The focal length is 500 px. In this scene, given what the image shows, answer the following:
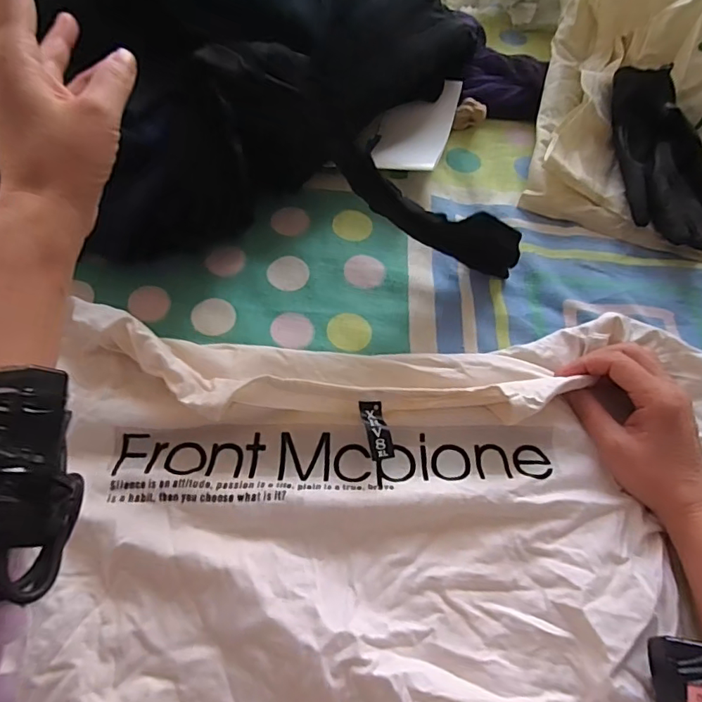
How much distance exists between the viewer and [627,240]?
46.2cm

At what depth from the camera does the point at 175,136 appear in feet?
1.299

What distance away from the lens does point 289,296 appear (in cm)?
43.1

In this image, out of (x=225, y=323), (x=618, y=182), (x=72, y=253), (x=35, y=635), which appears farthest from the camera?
(x=618, y=182)

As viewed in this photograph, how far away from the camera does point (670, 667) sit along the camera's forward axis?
0.285m

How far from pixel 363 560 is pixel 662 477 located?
8.18 inches

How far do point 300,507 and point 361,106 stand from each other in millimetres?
351

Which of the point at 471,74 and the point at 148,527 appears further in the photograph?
the point at 471,74

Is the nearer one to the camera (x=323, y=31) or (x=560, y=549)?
(x=560, y=549)

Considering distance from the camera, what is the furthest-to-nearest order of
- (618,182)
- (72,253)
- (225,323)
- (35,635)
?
(618,182) → (225,323) → (35,635) → (72,253)

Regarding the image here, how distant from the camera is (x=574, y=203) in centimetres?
45.8

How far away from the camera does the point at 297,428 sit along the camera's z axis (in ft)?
1.224

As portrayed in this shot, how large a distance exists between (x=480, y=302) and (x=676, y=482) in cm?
18.9

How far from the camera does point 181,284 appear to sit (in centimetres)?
43.2

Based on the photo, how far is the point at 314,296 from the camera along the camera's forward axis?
0.431 meters

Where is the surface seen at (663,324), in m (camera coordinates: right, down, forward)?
(0.268, -0.023, 0.428)

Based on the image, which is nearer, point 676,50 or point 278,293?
point 278,293

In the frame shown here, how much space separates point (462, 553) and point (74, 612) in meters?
0.249

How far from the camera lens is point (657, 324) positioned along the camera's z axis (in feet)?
1.402

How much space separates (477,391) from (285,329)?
16.1 cm

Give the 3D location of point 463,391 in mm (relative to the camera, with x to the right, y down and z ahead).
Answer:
(82, 29, 366)

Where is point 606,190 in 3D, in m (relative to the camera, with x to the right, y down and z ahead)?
(0.238, -0.149, 0.462)

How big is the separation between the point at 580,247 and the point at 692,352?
12.8 centimetres
